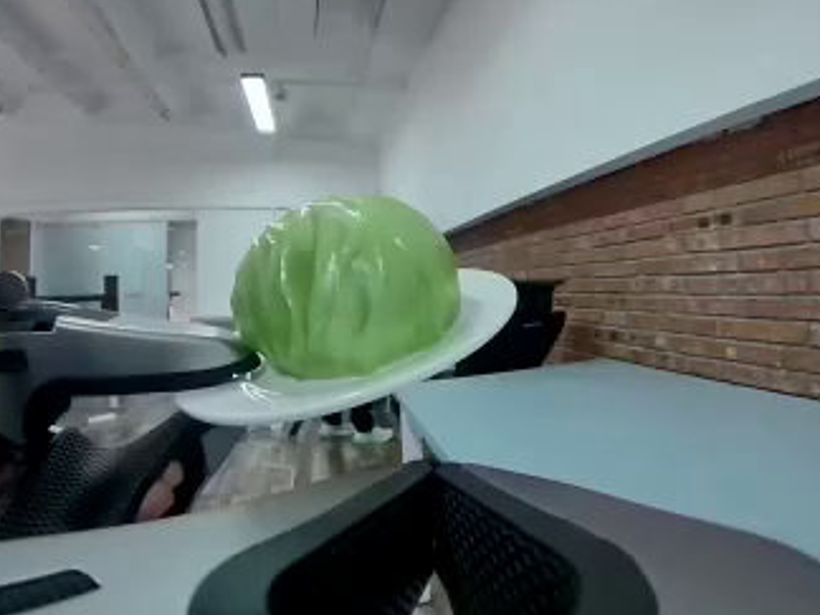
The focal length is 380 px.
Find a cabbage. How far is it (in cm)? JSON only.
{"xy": [345, 287], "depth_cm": 13.1}
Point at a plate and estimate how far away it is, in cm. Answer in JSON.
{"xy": [261, 398], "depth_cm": 11.5}
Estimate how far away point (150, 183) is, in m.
3.91
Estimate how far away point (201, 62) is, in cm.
286.3
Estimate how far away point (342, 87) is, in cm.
348.6
